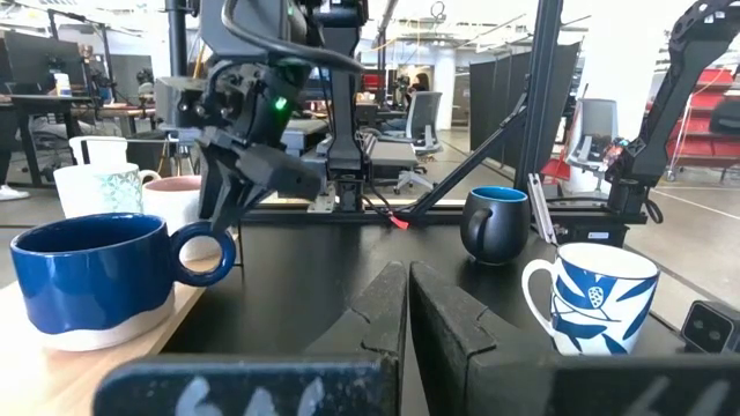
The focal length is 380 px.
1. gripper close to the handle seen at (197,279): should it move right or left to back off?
right
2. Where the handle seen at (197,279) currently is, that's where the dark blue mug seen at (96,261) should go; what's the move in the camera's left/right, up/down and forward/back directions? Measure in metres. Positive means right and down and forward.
(+0.037, +0.028, +0.082)
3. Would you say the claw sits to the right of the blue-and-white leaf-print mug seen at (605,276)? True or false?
false
